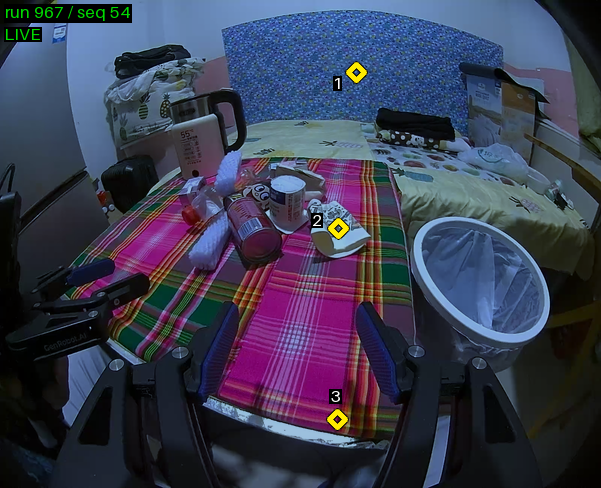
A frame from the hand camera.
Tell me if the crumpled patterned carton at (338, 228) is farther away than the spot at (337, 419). yes
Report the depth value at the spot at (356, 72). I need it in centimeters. Looks like 107.5 centimetres.
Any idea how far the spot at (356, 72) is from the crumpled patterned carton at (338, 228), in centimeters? 135.1 centimetres
